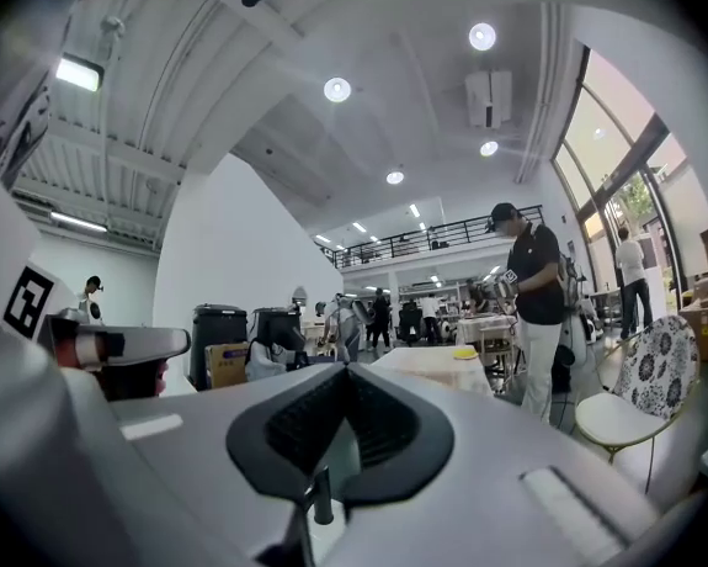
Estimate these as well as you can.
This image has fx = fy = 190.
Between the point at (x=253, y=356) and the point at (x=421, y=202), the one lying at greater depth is the point at (x=421, y=202).
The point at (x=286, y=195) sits 6.61m from the camera.
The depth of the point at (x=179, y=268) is 1.26m.
